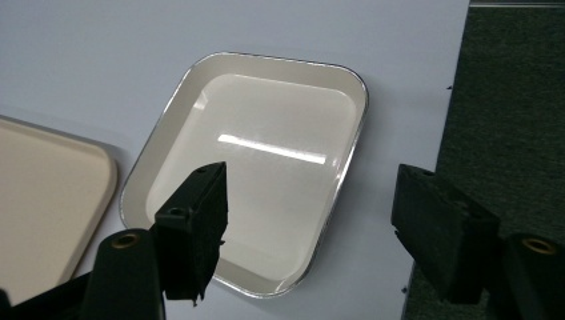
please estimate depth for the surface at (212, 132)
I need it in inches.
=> Looks like 9 inches.
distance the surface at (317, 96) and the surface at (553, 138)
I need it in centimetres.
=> It comes to 84 centimetres.
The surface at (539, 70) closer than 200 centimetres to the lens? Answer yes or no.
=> Yes
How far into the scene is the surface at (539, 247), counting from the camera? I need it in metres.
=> Maybe 0.06 metres.
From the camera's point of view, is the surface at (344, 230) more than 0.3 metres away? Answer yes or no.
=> No
